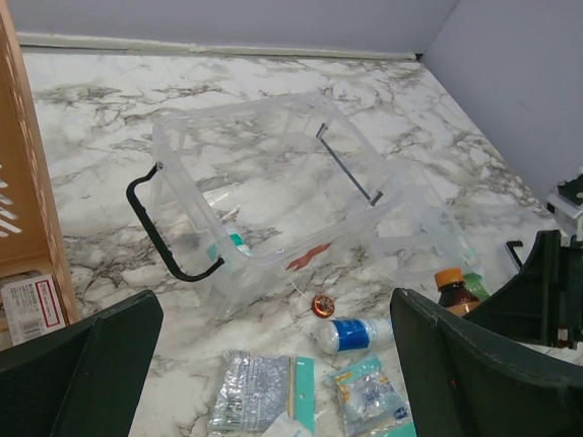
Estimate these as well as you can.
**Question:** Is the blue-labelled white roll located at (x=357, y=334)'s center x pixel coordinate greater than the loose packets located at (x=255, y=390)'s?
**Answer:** Yes.

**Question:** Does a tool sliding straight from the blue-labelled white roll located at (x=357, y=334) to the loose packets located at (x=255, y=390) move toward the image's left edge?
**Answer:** Yes.

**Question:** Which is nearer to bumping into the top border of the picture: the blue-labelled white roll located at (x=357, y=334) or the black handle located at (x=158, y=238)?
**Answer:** The black handle.

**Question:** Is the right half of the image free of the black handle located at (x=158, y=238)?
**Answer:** Yes.

